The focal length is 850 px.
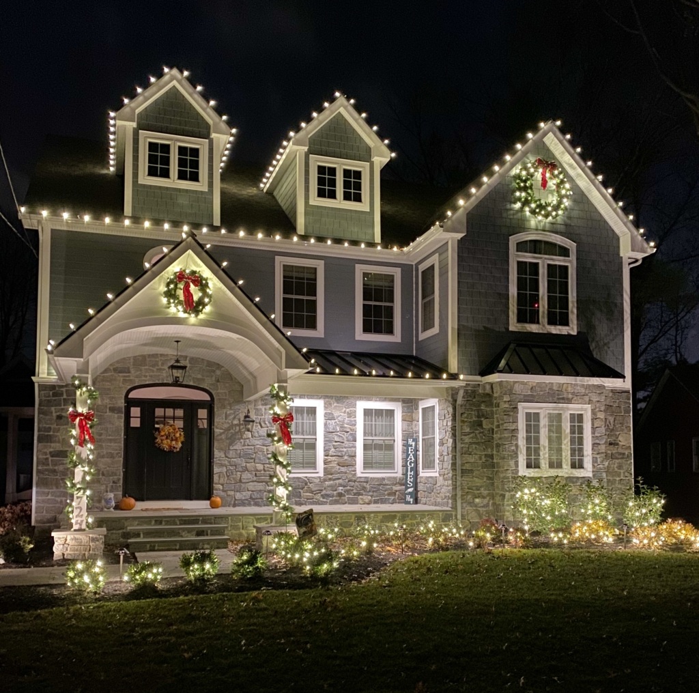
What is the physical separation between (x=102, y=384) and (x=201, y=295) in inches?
148

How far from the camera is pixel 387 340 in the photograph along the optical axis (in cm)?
1777

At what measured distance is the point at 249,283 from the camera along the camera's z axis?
655 inches

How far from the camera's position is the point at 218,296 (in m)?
13.3

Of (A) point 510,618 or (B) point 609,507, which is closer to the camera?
(A) point 510,618

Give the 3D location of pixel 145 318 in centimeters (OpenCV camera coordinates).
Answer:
(-314, -43, 1305)

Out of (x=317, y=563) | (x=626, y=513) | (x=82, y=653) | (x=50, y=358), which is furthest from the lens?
(x=626, y=513)

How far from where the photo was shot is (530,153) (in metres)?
17.6

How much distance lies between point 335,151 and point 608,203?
5835 mm

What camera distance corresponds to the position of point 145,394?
16344 mm

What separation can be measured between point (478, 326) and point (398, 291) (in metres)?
1.99

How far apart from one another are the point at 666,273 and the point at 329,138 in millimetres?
10963

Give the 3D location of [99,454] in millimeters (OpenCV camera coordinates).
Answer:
(-4577, 1973, 15484)

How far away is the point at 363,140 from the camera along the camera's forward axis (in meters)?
18.0

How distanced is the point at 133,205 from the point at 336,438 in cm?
604

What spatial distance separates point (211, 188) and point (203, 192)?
0.20m

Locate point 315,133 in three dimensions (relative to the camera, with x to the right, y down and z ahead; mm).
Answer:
(-707, -4459, 17719)

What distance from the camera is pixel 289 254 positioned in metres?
17.0

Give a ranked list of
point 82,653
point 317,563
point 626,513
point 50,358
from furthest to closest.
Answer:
point 626,513, point 50,358, point 317,563, point 82,653

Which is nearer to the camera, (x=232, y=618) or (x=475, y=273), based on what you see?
(x=232, y=618)

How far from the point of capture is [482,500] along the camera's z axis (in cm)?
1611

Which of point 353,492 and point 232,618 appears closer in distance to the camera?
point 232,618

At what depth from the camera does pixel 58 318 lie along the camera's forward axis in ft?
49.7
